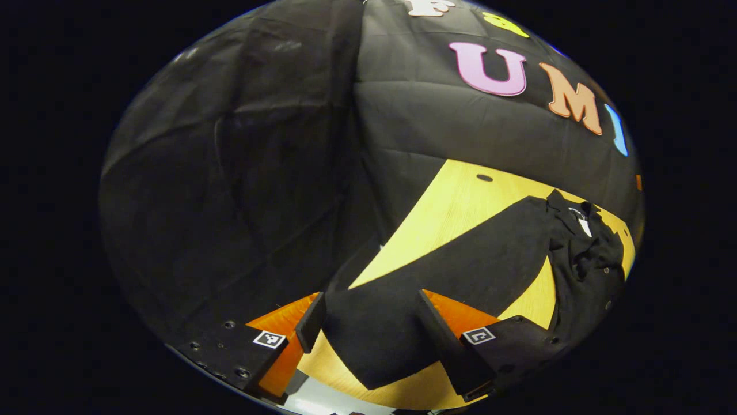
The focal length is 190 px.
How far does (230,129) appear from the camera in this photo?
24.7 cm

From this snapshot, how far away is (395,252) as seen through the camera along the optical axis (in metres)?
0.242

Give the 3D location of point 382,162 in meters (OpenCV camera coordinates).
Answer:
(0.063, -0.242, 0.792)

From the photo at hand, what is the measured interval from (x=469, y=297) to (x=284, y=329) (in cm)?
18.0

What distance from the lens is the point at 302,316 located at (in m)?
0.096

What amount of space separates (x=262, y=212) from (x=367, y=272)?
32.2 cm

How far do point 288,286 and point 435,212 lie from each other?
52.1cm

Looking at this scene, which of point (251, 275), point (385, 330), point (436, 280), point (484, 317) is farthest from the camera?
point (251, 275)

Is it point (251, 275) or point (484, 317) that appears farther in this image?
point (251, 275)

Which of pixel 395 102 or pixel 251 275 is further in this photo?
pixel 395 102

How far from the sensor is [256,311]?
383 mm

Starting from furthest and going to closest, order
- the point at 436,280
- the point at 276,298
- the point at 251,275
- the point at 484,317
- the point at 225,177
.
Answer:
the point at 276,298 → the point at 251,275 → the point at 225,177 → the point at 436,280 → the point at 484,317

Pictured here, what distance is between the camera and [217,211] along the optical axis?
0.273 m

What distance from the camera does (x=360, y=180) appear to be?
2.755 feet

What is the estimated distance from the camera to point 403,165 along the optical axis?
0.753 m

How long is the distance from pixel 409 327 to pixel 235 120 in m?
0.455

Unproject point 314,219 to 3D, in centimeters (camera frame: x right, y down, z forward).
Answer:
(-18.1, 3.9, 59.4)

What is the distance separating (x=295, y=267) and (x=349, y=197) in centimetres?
41.9

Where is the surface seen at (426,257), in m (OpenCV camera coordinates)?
(0.073, 0.069, 0.216)

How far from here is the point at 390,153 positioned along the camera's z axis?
74.4 centimetres

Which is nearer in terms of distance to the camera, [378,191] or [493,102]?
[493,102]

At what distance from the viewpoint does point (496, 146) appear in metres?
0.512

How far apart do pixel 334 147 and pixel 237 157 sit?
0.372 m
